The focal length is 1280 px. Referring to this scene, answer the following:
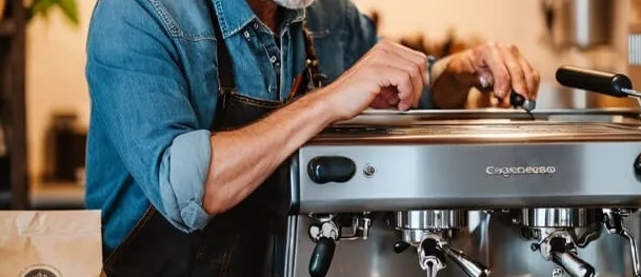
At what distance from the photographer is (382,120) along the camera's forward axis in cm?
206

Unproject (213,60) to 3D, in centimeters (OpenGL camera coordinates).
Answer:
(-17, 12, -204)

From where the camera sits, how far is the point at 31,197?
12.6ft

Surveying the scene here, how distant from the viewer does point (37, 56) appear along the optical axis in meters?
4.42

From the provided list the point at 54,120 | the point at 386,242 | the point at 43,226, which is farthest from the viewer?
the point at 54,120

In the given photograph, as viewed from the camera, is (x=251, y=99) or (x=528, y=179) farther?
(x=251, y=99)

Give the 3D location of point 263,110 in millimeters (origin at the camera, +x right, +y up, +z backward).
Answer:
(-93, 47, -2098)

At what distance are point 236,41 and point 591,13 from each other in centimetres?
246

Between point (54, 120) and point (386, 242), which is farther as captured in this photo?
point (54, 120)

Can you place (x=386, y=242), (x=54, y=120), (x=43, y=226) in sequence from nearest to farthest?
(x=43, y=226) < (x=386, y=242) < (x=54, y=120)

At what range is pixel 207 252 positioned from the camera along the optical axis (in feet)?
6.82

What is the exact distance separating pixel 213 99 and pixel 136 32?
171 mm

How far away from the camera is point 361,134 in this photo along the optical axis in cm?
184

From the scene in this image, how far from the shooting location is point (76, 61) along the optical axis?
439cm

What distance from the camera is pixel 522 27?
463cm

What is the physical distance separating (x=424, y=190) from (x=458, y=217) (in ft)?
0.32

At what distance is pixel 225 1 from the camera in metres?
2.09

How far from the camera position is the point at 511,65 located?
217 cm

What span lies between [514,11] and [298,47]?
8.22ft

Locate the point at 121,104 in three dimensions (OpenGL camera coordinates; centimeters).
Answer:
(-30, 5, -192)

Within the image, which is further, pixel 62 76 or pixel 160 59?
pixel 62 76

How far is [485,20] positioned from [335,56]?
2.24m
